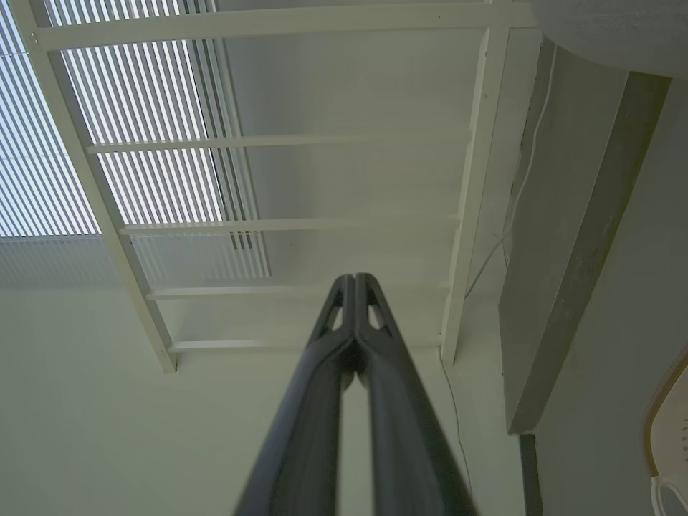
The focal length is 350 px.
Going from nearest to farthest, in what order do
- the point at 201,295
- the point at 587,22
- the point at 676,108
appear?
the point at 587,22
the point at 676,108
the point at 201,295

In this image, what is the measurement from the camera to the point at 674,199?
0.505 metres

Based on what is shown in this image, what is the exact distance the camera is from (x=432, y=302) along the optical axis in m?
1.058

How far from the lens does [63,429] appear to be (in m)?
1.021

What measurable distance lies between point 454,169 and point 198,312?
83.4cm

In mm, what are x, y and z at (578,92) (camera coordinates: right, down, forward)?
(414, -292, 606)

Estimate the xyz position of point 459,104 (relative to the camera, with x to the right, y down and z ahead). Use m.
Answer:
(0.259, -0.344, 0.783)

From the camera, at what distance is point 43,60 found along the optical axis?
2.015 ft

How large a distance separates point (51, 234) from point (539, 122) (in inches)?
55.30

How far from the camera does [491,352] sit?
1.061 m

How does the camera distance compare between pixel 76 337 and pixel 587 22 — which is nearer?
pixel 587 22

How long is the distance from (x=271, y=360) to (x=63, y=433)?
66.0 centimetres

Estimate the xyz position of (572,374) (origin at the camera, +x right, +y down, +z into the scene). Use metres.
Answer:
(0.517, 0.264, 0.785)

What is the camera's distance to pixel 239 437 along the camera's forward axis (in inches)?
39.75

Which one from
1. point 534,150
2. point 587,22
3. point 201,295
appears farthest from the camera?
point 201,295

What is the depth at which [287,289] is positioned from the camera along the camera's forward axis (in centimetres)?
95.4

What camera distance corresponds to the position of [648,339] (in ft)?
1.851

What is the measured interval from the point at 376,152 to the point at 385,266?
352 mm

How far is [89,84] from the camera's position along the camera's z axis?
2.314 feet

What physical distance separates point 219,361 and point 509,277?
867mm

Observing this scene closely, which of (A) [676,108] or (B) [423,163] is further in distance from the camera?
(B) [423,163]

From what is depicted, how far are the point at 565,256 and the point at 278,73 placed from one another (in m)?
0.707

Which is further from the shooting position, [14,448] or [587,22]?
[14,448]
